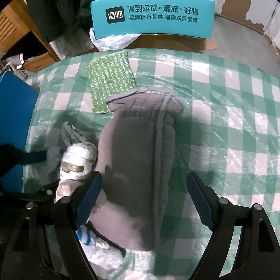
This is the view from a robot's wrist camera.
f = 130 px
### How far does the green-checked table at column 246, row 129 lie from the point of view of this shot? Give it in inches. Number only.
6

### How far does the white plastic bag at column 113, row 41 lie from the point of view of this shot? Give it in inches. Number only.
12

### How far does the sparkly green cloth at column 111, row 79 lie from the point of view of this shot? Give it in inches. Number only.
7

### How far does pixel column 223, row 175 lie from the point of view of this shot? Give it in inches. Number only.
6

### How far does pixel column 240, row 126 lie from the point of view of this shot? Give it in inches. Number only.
6

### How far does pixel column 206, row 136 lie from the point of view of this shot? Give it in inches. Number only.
7

